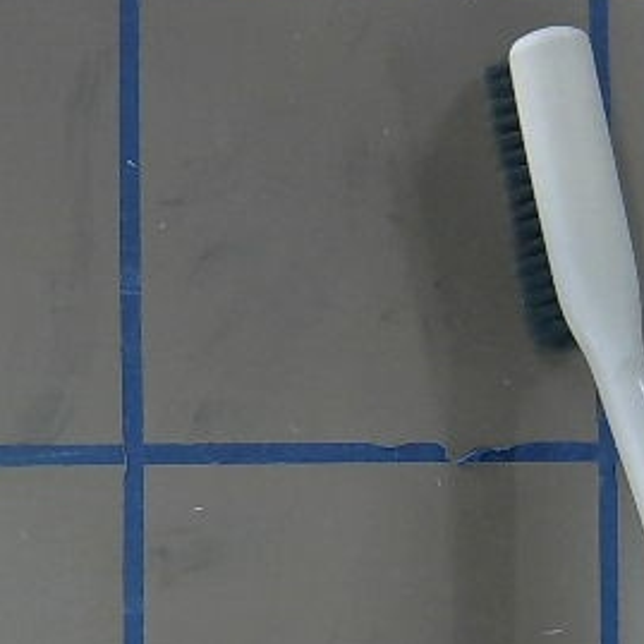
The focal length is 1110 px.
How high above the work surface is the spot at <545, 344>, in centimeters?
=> 0.0
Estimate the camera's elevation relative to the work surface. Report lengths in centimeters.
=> 52.7
